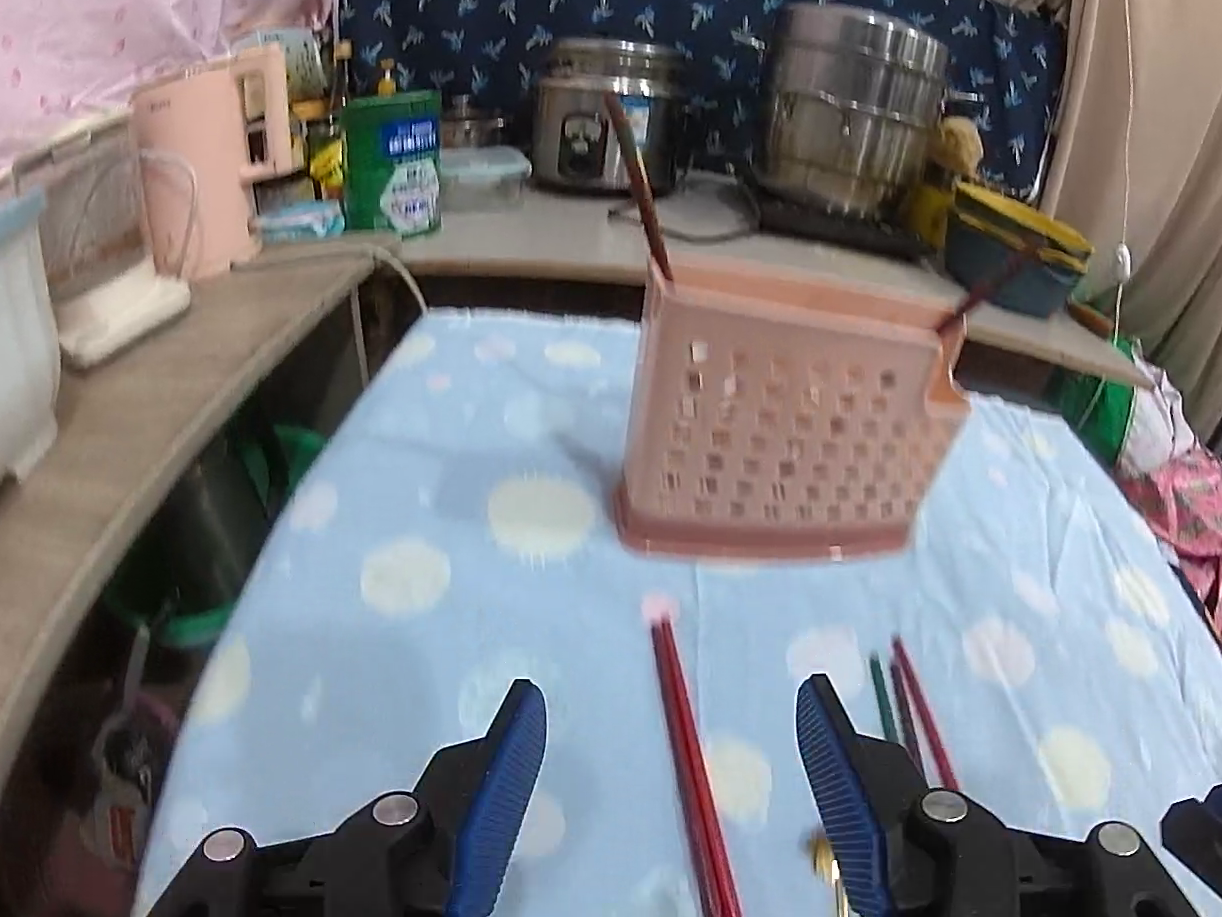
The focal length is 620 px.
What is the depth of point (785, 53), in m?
0.666
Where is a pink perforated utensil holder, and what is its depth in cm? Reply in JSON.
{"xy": [782, 423], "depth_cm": 28.7}
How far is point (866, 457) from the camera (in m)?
0.311
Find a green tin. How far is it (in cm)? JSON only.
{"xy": [391, 164], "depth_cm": 56.4}
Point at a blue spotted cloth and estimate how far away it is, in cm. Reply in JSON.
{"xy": [426, 579], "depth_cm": 29.7}
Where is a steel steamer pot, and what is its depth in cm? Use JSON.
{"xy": [856, 109], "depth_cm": 66.1}
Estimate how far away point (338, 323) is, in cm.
61.3
